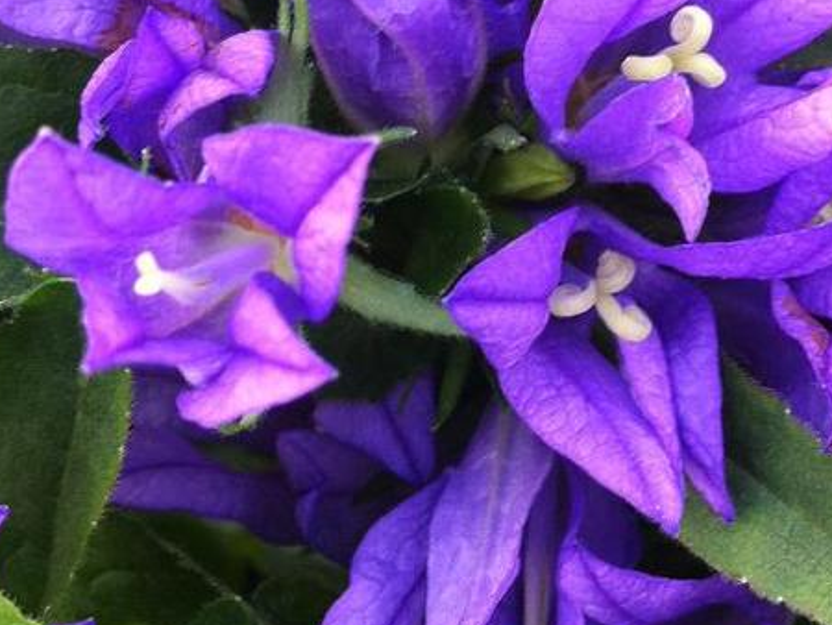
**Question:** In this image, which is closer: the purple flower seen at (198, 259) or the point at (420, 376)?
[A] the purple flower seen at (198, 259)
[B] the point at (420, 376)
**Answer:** A

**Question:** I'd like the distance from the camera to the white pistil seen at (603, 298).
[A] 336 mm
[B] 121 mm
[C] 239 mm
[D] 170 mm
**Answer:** C

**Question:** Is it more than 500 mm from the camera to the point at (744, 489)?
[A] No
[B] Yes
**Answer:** A

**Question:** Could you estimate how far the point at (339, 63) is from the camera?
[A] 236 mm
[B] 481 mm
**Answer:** A

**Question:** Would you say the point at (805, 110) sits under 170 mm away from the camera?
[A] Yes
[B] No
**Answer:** B

